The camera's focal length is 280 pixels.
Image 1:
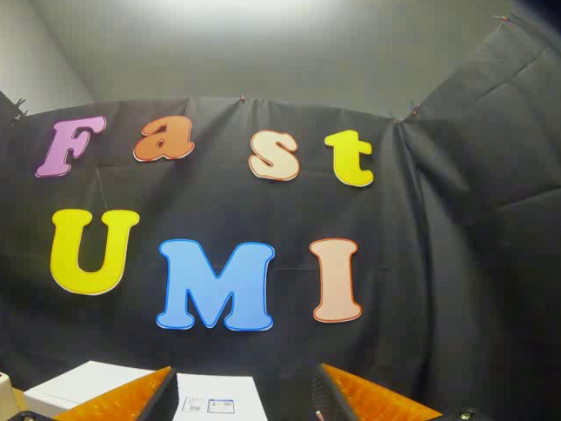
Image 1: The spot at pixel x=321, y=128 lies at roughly 114.0 cm from the camera.
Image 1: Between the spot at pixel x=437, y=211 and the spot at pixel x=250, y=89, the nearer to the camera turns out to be the spot at pixel x=437, y=211.
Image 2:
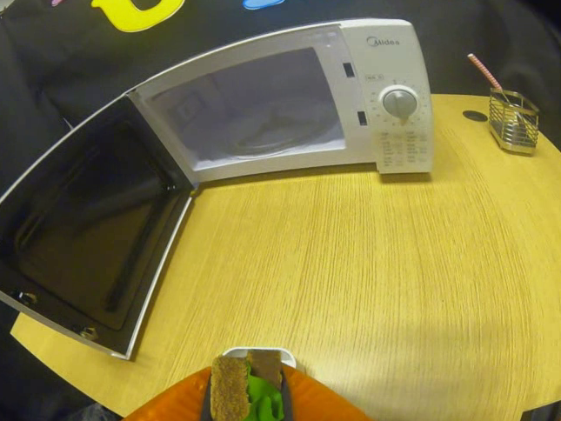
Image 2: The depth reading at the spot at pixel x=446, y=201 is 33.2 cm.
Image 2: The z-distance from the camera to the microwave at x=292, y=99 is 37.1 cm.
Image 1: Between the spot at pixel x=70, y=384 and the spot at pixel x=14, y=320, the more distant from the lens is the spot at pixel x=14, y=320.
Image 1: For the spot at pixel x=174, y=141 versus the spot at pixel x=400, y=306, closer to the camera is the spot at pixel x=400, y=306.
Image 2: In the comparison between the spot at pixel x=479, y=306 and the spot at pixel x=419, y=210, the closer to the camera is the spot at pixel x=479, y=306.
